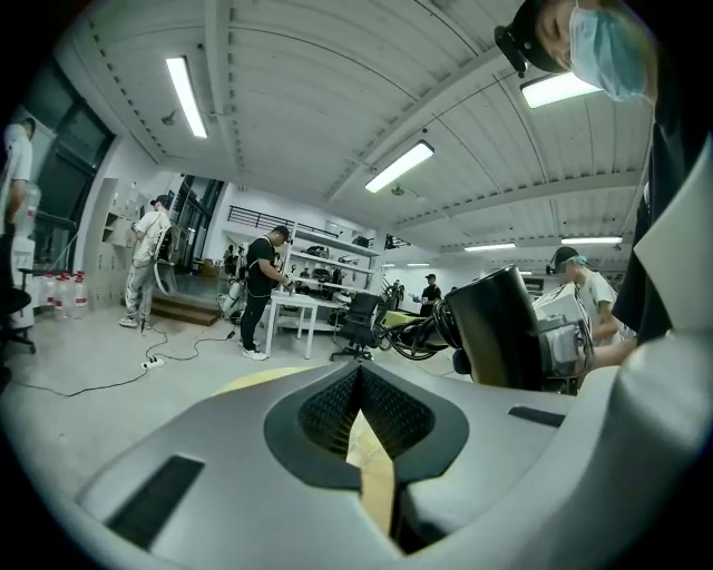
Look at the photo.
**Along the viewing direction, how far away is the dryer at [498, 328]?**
10 cm

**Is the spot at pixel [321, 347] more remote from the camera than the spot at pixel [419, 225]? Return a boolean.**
false

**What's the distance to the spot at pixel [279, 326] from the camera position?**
302 cm

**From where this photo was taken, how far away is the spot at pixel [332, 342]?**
288 cm

